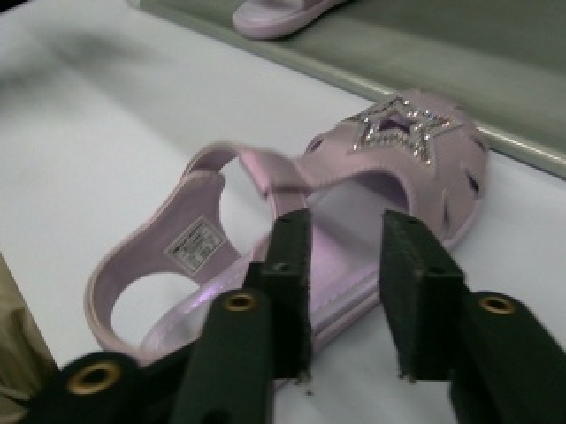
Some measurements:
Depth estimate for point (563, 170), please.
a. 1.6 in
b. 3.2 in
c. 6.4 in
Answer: c
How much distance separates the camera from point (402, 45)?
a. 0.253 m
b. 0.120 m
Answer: a
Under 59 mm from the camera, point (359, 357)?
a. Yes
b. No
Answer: b
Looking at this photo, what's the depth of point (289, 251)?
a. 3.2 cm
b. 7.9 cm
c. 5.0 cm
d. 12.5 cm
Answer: b
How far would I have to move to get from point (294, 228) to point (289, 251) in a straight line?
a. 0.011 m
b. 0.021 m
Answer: a
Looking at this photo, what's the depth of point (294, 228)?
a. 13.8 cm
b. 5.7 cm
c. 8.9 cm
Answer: c
